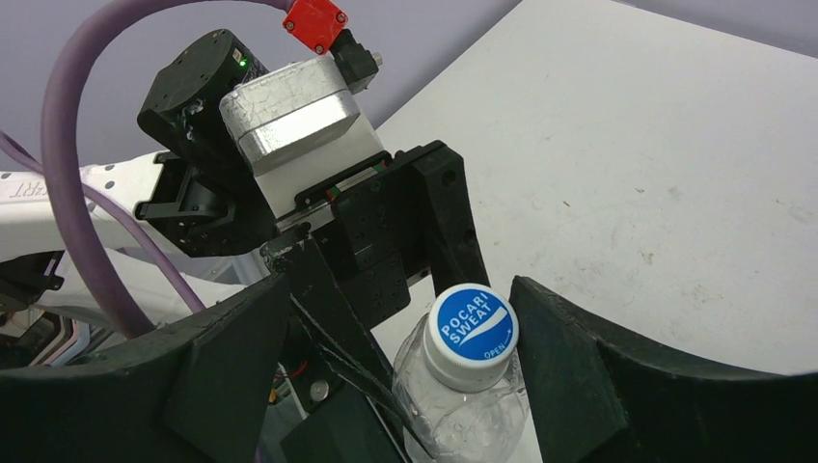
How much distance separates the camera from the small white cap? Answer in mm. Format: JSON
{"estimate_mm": 132}
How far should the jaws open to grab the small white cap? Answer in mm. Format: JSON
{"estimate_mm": 28}
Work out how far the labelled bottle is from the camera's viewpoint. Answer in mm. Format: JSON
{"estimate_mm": 144}
